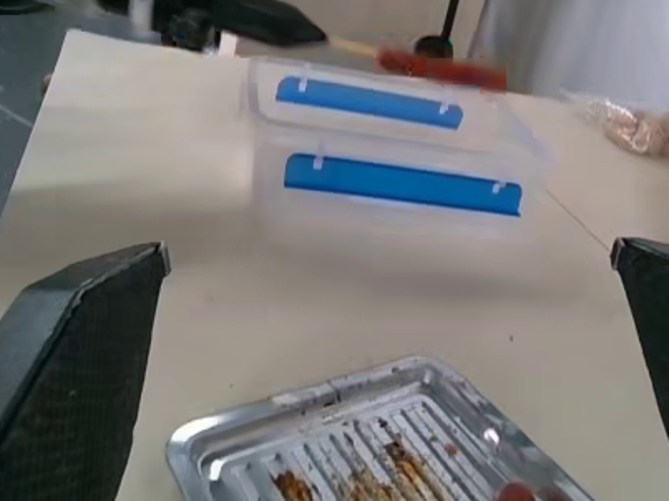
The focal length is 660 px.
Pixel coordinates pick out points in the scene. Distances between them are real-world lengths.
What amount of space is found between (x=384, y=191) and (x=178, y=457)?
0.21 m

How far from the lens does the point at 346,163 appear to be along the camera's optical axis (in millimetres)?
396

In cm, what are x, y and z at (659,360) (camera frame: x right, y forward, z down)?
(4.3, 8.6, 1.5)

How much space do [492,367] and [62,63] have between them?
46.8 cm

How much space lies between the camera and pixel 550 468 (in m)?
0.27

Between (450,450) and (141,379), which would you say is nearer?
(141,379)

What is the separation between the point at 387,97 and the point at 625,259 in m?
0.45

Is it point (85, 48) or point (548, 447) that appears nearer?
point (548, 447)

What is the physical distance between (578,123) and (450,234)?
39.6 cm

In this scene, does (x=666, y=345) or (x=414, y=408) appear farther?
(x=414, y=408)

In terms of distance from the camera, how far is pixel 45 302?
2.87 inches

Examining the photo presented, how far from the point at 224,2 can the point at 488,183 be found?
0.20 m

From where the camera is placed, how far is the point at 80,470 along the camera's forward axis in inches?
2.81

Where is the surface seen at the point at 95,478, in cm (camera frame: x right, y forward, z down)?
(-2.6, 7.5, 2.5)

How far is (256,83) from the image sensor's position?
18.45 inches

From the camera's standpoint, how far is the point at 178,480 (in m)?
0.24

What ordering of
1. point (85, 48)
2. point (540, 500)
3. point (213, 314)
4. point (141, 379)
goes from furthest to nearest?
point (85, 48)
point (213, 314)
point (540, 500)
point (141, 379)

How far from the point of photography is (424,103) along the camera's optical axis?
537 mm

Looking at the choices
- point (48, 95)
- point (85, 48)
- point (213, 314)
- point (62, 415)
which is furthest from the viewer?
point (85, 48)

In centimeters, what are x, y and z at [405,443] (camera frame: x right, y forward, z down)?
(3.0, 27.5, 8.0)

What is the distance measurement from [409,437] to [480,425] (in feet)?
0.11

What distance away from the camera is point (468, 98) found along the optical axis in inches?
21.81

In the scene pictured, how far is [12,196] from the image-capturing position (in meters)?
0.38
